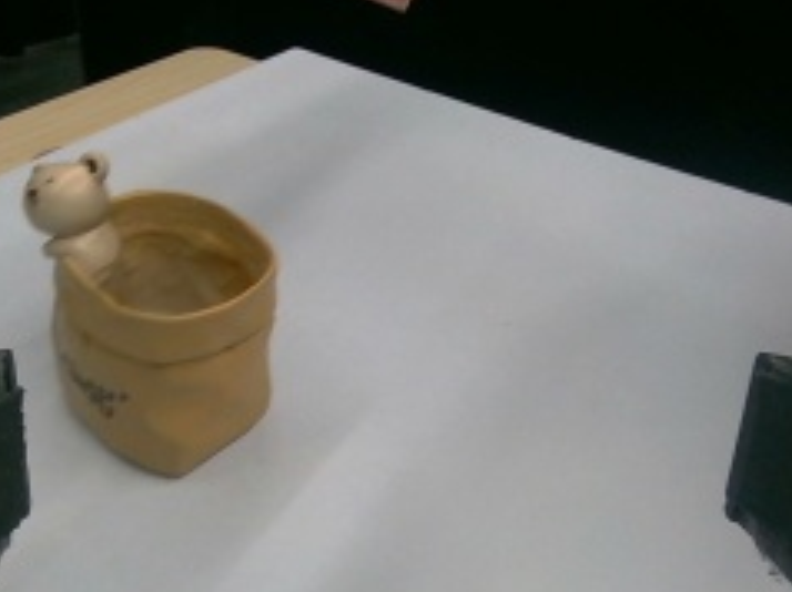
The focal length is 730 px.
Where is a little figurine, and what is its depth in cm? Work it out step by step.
Pixel: (64, 191)
Opposite edges: (63, 164), (77, 263)
Span in pixels = √((77 - 63)² + (263 - 164)²) = 100 px
True span ≈ 3.2 cm
Depth = focal length · true span / span in pixels = 730 · 3.2 / 100 = 23.4 cm
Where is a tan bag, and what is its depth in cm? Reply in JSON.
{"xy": [164, 320], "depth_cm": 21.9}
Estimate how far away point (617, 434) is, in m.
0.311
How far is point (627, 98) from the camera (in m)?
0.719
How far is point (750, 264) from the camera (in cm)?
42.7
